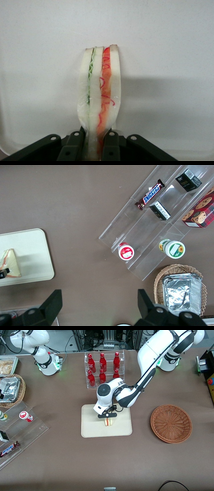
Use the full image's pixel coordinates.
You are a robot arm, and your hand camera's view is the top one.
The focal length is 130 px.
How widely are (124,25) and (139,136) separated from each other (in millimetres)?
146

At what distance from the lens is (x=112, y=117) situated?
126 mm

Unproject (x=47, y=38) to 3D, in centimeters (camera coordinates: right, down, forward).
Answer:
(-9.0, -6.4, 19.0)

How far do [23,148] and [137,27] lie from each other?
18.8cm

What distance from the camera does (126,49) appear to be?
0.628ft

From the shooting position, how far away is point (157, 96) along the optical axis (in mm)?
205

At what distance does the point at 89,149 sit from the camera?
0.11 metres

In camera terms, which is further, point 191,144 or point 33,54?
point 191,144

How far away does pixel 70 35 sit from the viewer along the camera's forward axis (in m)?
0.19

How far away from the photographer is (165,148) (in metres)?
0.22

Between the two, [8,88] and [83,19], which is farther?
[8,88]

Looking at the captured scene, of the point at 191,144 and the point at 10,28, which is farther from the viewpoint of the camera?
the point at 191,144

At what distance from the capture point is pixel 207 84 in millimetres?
200

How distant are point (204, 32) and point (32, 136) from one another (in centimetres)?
31.8

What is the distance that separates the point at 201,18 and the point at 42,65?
0.789ft

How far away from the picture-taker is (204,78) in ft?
0.65

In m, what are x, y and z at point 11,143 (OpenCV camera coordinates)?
(-0.169, 0.107, 0.225)

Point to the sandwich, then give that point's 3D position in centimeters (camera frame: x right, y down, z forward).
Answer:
(99, 97), at (-0.9, 1.6, 13.3)
